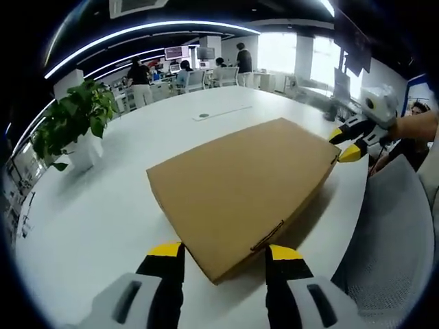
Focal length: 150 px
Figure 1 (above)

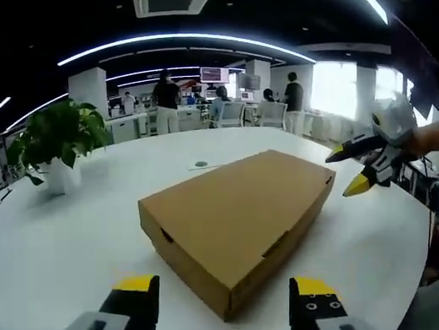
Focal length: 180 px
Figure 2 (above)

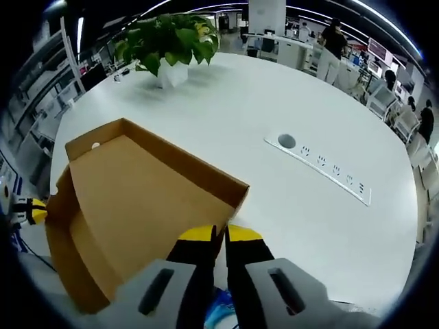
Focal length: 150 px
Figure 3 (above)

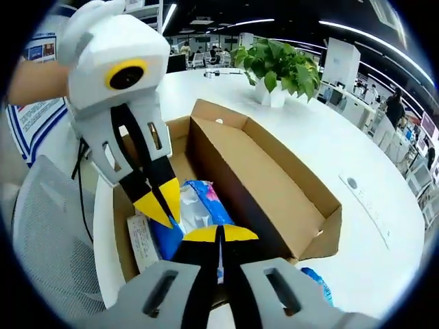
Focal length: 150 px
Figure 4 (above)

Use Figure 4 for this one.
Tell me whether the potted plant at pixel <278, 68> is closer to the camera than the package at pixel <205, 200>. no
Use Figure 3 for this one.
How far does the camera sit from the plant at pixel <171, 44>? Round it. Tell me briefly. Around 30 centimetres.
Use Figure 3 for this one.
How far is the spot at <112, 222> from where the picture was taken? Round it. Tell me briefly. Approximately 12 centimetres.
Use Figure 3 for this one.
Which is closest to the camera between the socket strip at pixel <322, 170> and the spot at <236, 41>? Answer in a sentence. The socket strip at pixel <322, 170> sits closer.
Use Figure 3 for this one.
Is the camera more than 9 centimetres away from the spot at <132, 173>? yes
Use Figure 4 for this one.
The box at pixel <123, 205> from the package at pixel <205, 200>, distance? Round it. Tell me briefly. About 12 centimetres, straight-line.
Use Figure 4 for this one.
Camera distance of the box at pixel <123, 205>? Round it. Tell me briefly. 16 centimetres from the camera.
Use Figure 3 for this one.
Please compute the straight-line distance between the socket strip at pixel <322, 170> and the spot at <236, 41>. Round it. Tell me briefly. Straight line: 519 centimetres.
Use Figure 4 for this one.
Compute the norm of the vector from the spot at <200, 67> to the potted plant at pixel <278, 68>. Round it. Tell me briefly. Straight line: 522 centimetres.
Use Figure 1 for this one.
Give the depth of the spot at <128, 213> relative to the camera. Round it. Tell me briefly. Estimated at 23 centimetres.
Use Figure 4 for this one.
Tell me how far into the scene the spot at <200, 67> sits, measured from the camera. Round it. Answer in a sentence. It's 446 centimetres away.
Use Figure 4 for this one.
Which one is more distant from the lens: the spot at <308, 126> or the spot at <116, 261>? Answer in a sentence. The farther one is the spot at <308, 126>.
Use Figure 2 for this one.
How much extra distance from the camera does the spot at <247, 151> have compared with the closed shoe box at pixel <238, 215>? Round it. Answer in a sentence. The spot at <247, 151> is 50 centimetres farther back.
